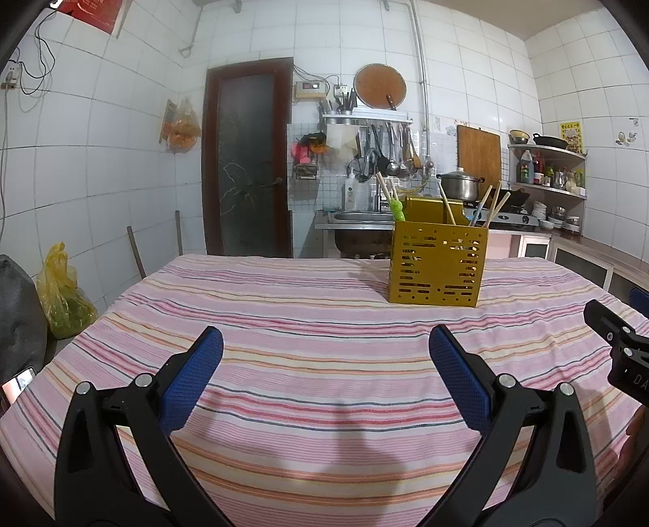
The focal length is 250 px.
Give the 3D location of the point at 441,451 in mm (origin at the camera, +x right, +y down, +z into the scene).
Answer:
(88, 146, 131)

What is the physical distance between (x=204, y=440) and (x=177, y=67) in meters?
2.219

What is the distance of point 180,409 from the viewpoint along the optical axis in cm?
6.2

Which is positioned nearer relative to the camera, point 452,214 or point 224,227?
point 452,214

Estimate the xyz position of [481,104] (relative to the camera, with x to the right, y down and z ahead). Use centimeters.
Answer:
(125.8, -123.2, 143.3)

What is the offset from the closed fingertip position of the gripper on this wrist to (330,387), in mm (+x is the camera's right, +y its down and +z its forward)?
(6, 86, 82)

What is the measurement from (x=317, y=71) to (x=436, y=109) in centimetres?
89.8

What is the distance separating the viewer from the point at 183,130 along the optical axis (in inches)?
53.96

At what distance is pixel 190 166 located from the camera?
1570 millimetres

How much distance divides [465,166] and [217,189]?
1828mm

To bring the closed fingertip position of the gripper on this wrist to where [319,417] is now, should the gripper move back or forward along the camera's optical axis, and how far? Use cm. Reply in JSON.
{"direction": "forward", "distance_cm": 4.7}

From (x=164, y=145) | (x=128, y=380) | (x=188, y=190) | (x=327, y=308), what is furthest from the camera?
(x=188, y=190)

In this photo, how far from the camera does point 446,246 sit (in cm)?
34.5

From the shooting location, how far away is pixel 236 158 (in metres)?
1.584

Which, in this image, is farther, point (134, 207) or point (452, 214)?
point (134, 207)

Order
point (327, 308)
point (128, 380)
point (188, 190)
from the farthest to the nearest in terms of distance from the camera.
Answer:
point (188, 190)
point (327, 308)
point (128, 380)

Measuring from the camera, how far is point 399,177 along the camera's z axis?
155.4cm

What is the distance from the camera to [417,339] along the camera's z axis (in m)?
0.281

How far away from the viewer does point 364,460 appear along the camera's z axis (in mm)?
135

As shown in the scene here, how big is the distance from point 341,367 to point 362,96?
1.718m

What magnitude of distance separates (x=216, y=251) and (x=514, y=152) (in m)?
2.568

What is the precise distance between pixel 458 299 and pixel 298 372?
0.278m

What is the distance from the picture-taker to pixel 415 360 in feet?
0.802

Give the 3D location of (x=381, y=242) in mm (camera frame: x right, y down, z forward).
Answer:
(284, -79, 1217)

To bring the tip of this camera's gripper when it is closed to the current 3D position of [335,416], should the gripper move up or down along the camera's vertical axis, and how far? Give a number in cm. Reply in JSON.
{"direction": "down", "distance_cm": 9.7}

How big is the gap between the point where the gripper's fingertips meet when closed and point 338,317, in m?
0.214

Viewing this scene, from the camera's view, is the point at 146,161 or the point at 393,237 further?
the point at 146,161
